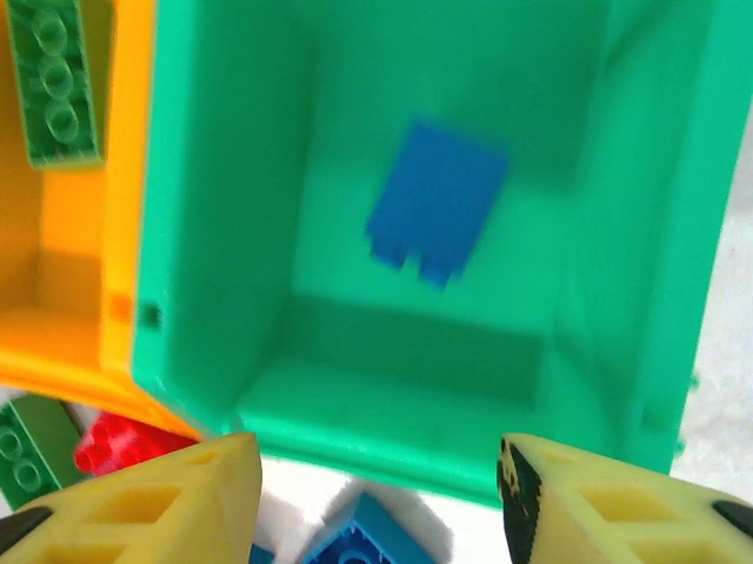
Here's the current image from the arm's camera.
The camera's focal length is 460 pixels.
Does nudging the blue lego seen at <432, 210> toward the right edge of the picture mean closing in on the small green brick seen at <59, 35> sideways? Format: JSON
Answer: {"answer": "no"}
Would the claim 'the blue lego seen at <432, 210> sits to the left of the small green brick seen at <59, 35> from the camera's view' be a mistake? Format: JSON
Answer: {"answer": "yes"}
Is the gripper's left side, from the camera's view, the side facing the red lego seen at <115, 443>? Format: JSON
Answer: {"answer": "yes"}
Which side should I shove the red lego seen at <115, 443> from, right or left, so it slides out of the frame across the closer side edge? Format: JSON
Answer: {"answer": "right"}
